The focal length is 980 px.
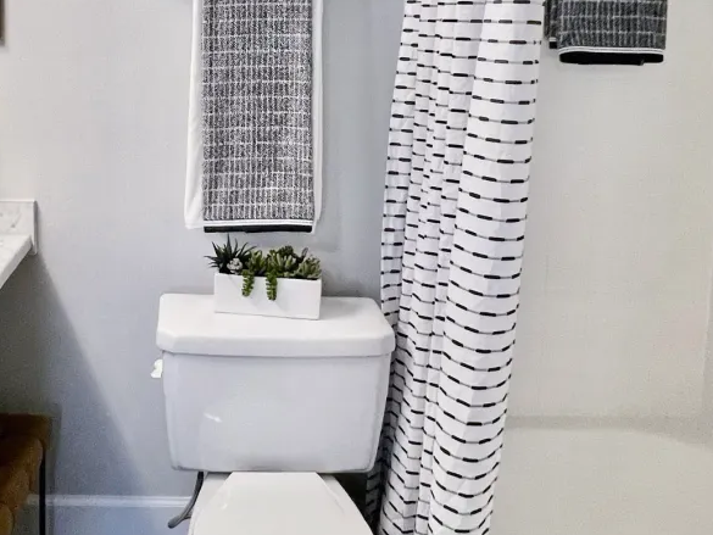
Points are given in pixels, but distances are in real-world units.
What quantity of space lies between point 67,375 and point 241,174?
25.5 inches

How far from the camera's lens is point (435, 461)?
172 cm

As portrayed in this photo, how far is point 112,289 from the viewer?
7.17 feet

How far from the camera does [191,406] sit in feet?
6.31

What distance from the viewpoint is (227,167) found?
2021 mm

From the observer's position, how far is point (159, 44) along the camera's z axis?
2.08m

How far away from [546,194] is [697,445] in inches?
24.8

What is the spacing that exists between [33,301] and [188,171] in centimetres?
50

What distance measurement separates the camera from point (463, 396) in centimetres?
160

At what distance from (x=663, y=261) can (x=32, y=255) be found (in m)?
1.41

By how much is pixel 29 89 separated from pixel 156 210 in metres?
0.38

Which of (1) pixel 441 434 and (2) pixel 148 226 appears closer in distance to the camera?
(1) pixel 441 434

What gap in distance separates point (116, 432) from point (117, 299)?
32 centimetres

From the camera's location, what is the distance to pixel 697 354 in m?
2.36

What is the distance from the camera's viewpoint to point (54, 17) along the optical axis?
6.68ft

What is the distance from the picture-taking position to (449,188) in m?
1.71

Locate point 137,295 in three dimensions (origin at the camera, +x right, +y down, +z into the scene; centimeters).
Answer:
(-50, 6, 219)

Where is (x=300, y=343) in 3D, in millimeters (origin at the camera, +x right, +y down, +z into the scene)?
(-110, 147, 1915)

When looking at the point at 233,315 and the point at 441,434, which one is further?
the point at 233,315

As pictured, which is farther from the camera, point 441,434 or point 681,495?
point 681,495

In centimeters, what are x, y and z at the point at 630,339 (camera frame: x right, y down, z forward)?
(61, 16, 234)
